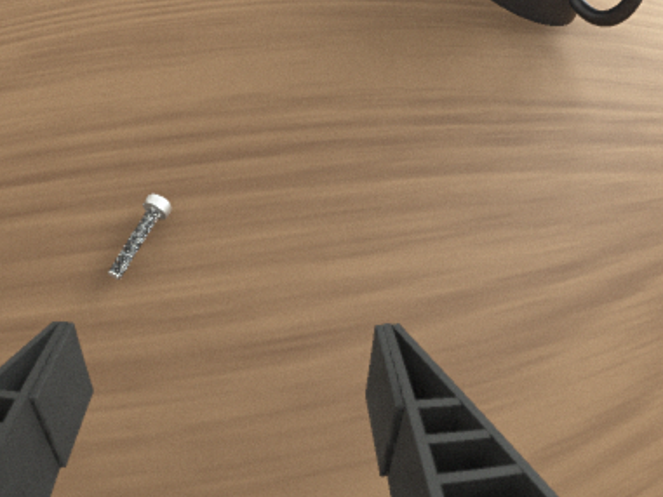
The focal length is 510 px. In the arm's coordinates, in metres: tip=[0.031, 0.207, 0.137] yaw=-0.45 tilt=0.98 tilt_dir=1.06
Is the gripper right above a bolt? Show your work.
Bolt: pixel (140, 235)
Where the gripper would land if lowered vertically: (226, 412)
Error right in the image ≈ -0.030 m
Error up in the image ≈ 0.055 m
Image right, in the arm's axes = (cos(yaw), sin(yaw)) = (cos(-0.45), sin(-0.45)) = (0.900, -0.435)
Image up, in the arm's axes = (-sin(yaw), cos(yaw)) = (0.435, 0.900)
Move = error right × image right + error up × image up = -0.030 × (0.900, -0.435) + 0.055 × (0.435, 0.900) = (-0.003, 0.063) m
New position = tip + move = (0.031, 0.207) + (-0.003, 0.063) = (0.028, 0.270) m
Length of the move = √((-0.003)² + 0.063²) = 0.063 m
Lined up (within 0.02 m)? 0.063 ≥ 0.02, so no
